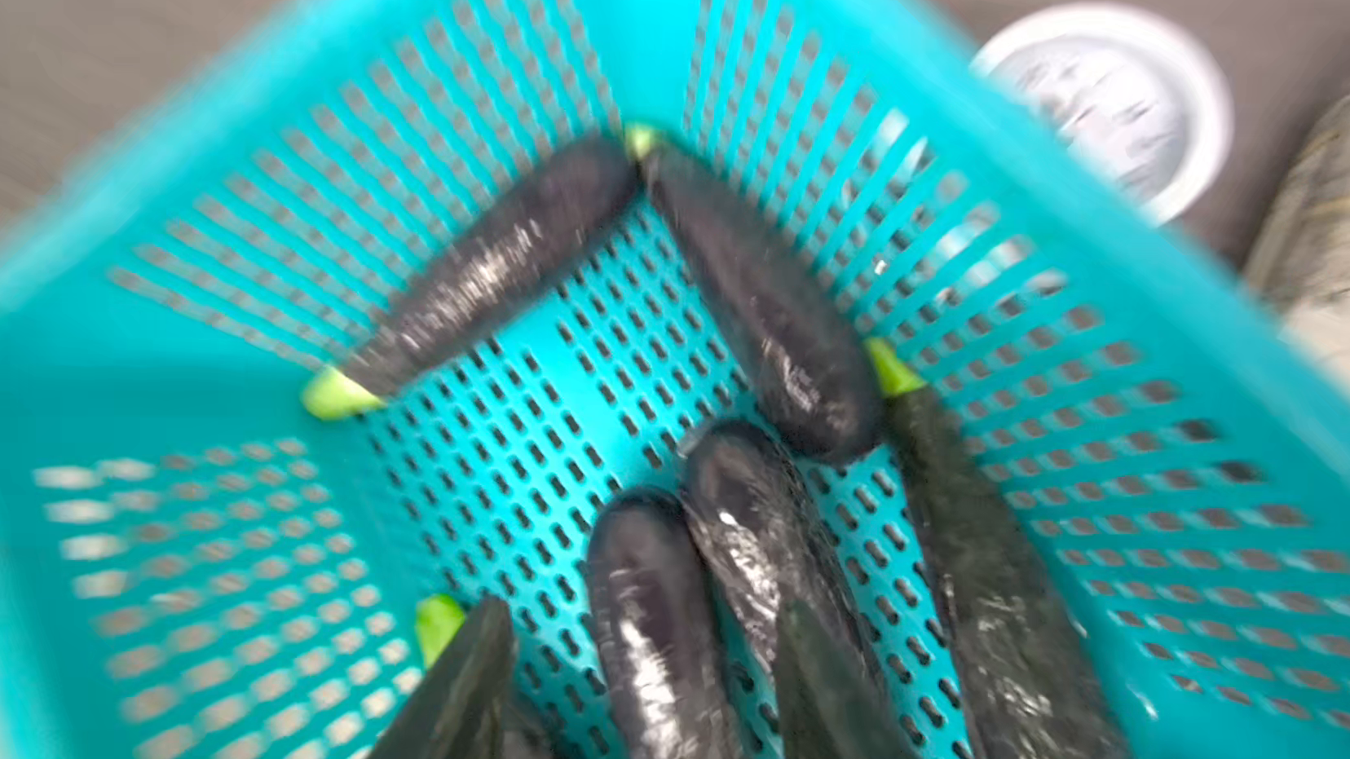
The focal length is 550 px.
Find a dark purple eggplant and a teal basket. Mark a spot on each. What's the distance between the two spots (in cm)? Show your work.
Dark purple eggplant: pixel (794, 341), depth ≈ 18.4 cm
Teal basket: pixel (201, 548), depth ≈ 16.3 cm
Difference in the image plane ≈ 19.0 cm
Depth difference = 18.4 − 16.3 = 2.1 cm
Straight-line distance = √(difference in the image plane² + depth difference²) = √(19.0² + 2.1²) = 19.1 cm
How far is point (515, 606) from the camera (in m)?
0.209
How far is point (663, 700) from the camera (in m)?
0.159
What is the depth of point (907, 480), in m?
0.186
